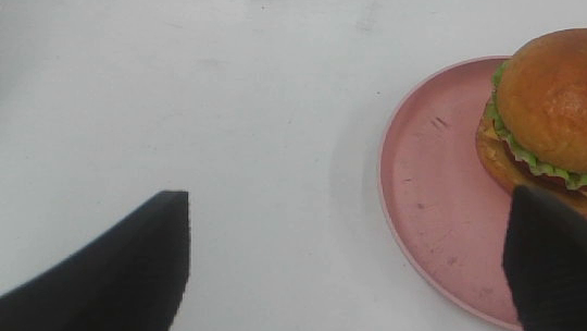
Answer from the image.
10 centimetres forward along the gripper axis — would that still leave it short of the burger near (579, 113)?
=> Yep
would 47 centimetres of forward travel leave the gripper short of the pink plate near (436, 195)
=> Nope
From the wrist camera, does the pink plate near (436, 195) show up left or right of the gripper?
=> Right
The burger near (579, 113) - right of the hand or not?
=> Yep
